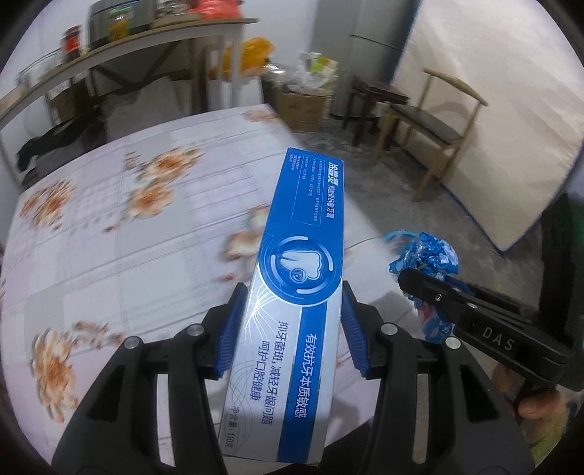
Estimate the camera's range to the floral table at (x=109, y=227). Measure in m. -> 0.224
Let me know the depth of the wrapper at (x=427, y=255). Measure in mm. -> 149
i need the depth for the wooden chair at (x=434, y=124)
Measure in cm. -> 94.5
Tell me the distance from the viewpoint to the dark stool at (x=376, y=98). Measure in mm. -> 1135
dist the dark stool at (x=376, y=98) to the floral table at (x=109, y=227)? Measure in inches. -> 56.6
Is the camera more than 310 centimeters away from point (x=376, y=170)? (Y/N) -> N
